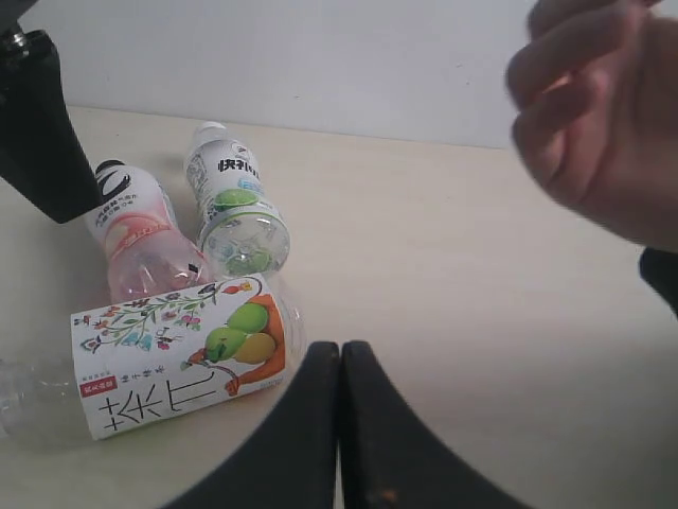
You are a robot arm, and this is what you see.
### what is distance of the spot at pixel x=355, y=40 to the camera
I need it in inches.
Approximately 24.1 inches

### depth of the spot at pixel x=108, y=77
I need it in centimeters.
Approximately 68.3 centimeters

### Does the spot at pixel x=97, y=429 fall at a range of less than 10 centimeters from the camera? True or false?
False

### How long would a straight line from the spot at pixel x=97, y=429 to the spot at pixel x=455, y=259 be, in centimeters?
Approximately 31.3 centimeters

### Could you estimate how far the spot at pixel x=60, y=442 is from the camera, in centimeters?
Approximately 30.4 centimeters

